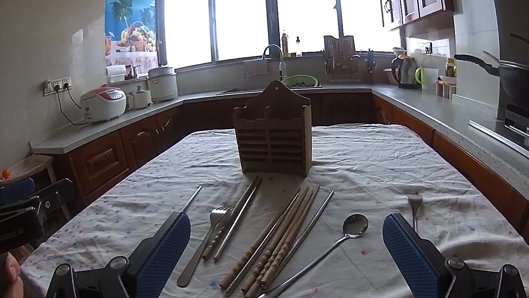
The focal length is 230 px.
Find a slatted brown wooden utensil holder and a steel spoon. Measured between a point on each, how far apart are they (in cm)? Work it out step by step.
Slatted brown wooden utensil holder: at (272, 132), depth ≈ 44.8 cm
Steel spoon: at (318, 257), depth ≈ 25.1 cm
Difference across the image ≈ 16.9 cm
Depth difference = 44.8 − 25.1 = 19.7 cm
Straight-line distance = √(difference across the image² + depth difference²) = √(16.9² + 19.7²) = 26.0 cm
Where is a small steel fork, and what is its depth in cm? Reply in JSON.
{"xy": [414, 208], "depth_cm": 30.5}
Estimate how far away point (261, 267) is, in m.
0.24
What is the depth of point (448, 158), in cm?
53.3
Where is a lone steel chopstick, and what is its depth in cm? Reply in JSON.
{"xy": [192, 198], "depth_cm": 39.4}
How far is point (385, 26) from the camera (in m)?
1.71
